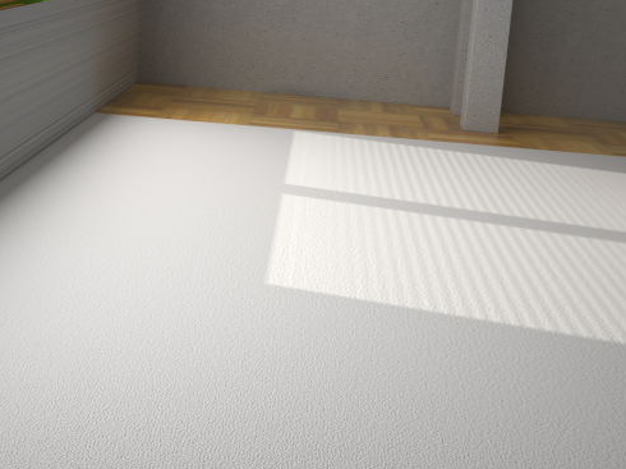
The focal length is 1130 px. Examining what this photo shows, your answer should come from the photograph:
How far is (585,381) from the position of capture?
2827 millimetres

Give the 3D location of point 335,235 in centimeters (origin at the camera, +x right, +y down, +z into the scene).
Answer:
(8, 0, 398)

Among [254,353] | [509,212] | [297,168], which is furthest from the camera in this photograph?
[297,168]

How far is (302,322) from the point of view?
3.07 meters

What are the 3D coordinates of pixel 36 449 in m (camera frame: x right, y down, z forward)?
(-0.54, 0.41, 2.23)

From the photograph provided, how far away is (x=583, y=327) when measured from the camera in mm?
3227

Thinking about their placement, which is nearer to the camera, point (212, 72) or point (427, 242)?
point (427, 242)

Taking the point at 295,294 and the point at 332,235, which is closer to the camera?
the point at 295,294

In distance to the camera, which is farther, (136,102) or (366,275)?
(136,102)

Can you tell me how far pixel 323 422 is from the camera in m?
2.47

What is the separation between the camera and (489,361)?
9.55ft

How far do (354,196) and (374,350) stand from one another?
176 cm

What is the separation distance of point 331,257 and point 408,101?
387 cm

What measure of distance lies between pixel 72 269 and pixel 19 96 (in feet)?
4.57

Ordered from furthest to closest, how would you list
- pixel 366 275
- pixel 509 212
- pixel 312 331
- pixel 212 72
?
pixel 212 72
pixel 509 212
pixel 366 275
pixel 312 331

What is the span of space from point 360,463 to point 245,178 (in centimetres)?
261

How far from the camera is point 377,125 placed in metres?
6.42

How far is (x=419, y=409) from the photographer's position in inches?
101

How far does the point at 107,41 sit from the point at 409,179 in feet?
7.04

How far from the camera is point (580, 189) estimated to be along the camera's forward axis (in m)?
5.12

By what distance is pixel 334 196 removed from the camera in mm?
4587

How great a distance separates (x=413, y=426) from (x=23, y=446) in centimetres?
82

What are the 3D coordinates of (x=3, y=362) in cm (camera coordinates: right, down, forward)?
(-71, 29, 264)
